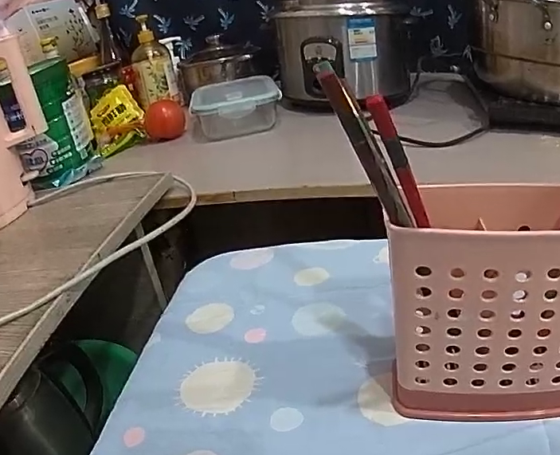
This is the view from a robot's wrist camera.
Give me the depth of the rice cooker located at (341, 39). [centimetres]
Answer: 77.7
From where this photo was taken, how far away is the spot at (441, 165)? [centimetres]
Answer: 60.2
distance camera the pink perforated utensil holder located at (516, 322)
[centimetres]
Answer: 25.9
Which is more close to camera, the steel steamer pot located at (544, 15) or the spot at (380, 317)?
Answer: spot at (380, 317)
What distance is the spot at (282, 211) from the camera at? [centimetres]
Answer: 62.8
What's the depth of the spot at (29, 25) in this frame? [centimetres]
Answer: 89.3
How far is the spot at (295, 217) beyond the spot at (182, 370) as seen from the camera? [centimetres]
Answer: 23.9
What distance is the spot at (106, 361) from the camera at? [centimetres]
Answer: 66.8
